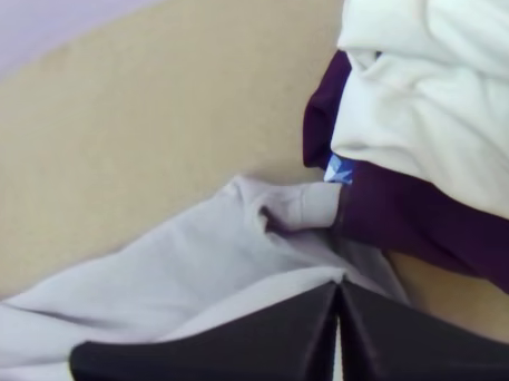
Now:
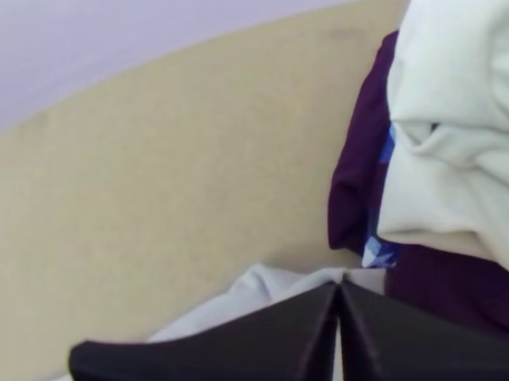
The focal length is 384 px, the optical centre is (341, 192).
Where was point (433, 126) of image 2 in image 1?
[377, 54]
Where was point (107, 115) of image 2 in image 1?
[124, 47]
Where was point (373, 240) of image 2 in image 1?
[334, 157]
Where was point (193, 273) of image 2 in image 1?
[186, 184]
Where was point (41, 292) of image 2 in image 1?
[55, 202]
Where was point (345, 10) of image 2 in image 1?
out of view
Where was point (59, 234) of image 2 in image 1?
[74, 151]
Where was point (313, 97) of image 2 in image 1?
[309, 34]
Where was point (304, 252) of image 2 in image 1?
[284, 170]
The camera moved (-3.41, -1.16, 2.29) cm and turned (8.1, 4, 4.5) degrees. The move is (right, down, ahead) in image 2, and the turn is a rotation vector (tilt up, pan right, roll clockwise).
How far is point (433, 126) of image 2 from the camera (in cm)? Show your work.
In image 1: (377, 54)
Lens distortion: too large to triangulate
Depth by eye: about 14.1 cm
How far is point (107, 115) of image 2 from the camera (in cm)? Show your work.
In image 1: (124, 47)
Lens distortion: too large to triangulate
Depth by eye: about 27.6 cm
